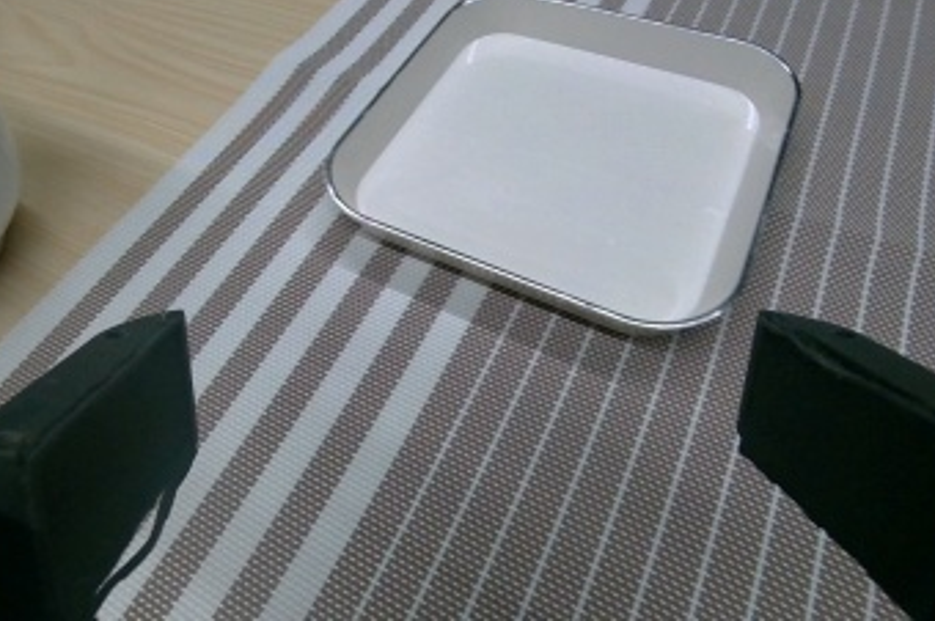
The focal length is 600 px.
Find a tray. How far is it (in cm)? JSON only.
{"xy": [559, 152], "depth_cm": 24.4}
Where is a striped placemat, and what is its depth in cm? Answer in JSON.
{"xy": [468, 463], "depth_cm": 17.8}
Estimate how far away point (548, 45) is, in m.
0.280
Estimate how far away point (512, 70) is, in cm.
27.4
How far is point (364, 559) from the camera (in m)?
0.166
